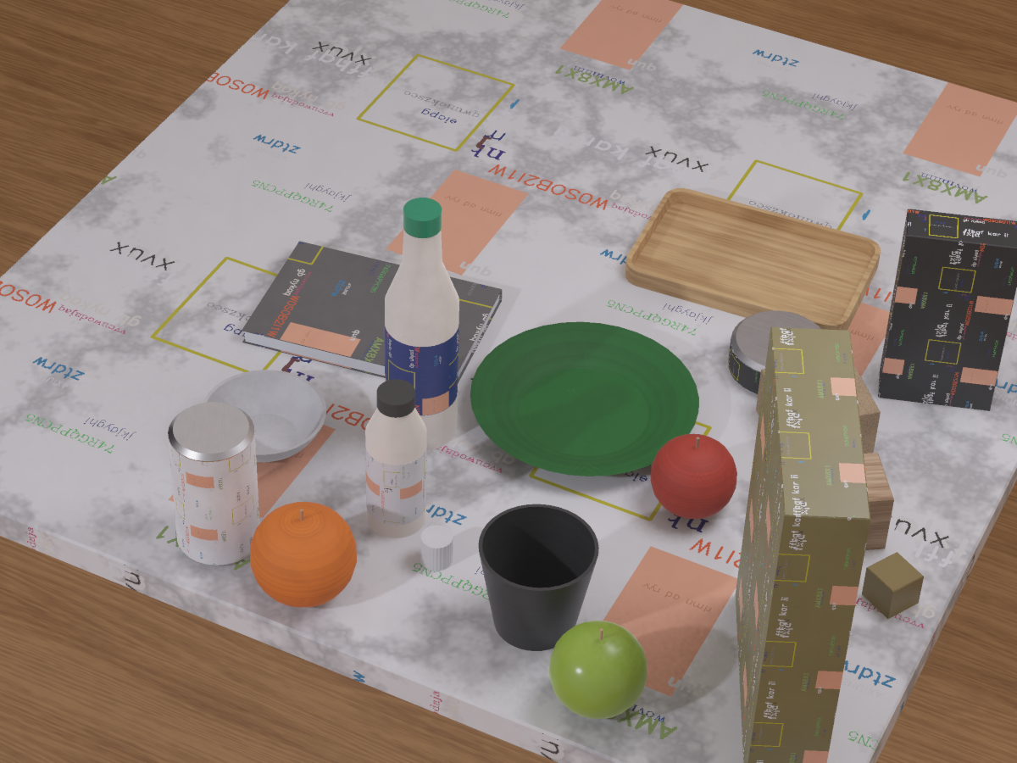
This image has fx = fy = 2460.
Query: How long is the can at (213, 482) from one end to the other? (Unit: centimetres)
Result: The estimate for the length of the can at (213, 482) is 13 centimeters.
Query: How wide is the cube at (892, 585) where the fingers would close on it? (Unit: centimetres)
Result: Side to side, the width of the cube at (892, 585) is about 5 centimeters.
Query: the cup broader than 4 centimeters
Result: Yes
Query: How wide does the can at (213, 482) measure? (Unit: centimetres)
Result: From the image, the width of the can at (213, 482) is estimated at 6 centimeters.
